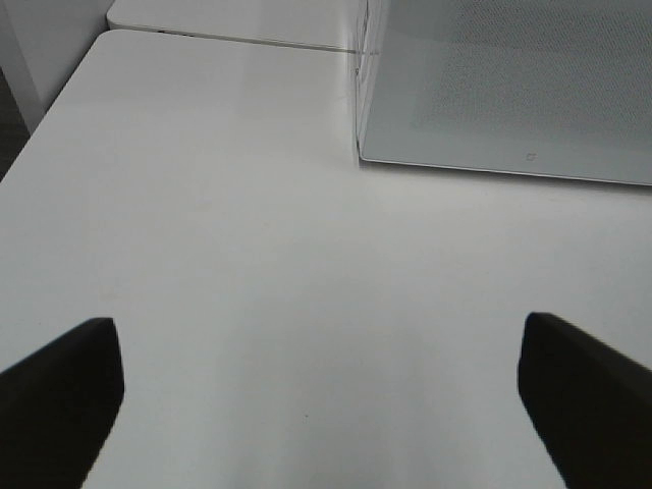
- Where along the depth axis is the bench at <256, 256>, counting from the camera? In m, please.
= 0.468
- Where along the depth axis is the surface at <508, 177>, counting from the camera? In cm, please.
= 57.0
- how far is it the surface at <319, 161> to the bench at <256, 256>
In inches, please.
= 6.0
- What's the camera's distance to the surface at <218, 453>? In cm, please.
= 34.8
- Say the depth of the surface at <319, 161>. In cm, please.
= 56.6
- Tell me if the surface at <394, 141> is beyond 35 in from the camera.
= No.
